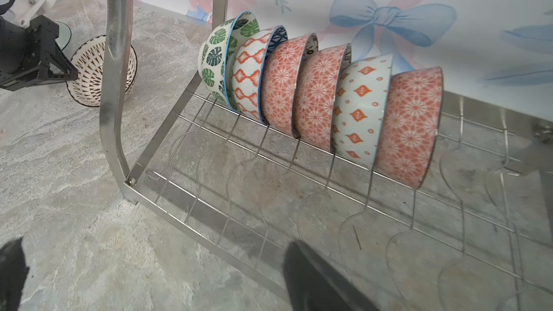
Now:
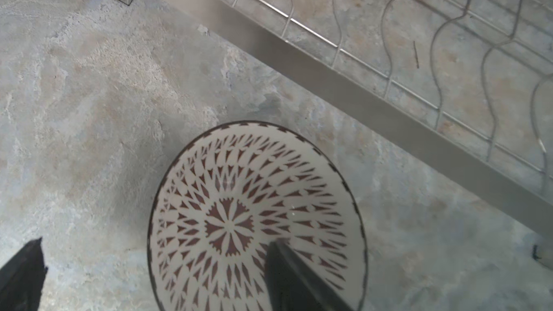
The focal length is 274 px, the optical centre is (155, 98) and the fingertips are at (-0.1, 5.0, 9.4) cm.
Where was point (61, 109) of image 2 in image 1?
[86, 281]
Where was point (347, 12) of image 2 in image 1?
[292, 202]
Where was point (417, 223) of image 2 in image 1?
out of view
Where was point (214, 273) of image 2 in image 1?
out of view
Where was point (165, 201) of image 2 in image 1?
out of view
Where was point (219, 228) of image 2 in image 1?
out of view
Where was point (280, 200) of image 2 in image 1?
out of view
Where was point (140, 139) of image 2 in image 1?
[136, 308]
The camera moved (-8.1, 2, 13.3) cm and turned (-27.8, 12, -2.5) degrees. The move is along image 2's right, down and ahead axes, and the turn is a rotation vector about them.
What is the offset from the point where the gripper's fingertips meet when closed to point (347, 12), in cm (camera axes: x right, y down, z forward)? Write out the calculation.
Same point in image 1: (292, 202)
Lens distortion: small
Without the rotation = (292, 202) rotated by (27.8, -12, 2.5) degrees = (218, 65)
Parallax in x = 218 - 347 = -129 px
Pixels from centre = 218 - 155 = 63 px
Depth = (focal length · move right - pixels from centre · move ahead) / parallax = (274 · (-8.1) - 63 · 13.3) / (-129) = (-2219.4 - 837.9) / (-129) = -3057.3 / (-129) = 23.7 cm
Right of the camera ≈ 16.7 cm
Down from the camera ≈ -7.0 cm
Offset = (right, down, depth) - fingertips = (16.7, -7.0, 23.7) - (-0.1, 5.0, 9.4) = (16.8, -12.0, 14.3) cm
Between the fingers? no
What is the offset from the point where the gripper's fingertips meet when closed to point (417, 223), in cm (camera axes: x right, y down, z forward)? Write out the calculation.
Same point in image 1: out of view, so can't triangulate
Depth by eye ≈ 20.7 cm
Right of the camera ≈ 19.9 cm
Down from the camera ≈ 8.9 cm
Offset = (right, down, depth) - fingertips = (19.9, 8.9, 20.7) - (-0.1, 5.0, 9.4) = (20.0, 3.9, 11.3) cm
Between the fingers? no
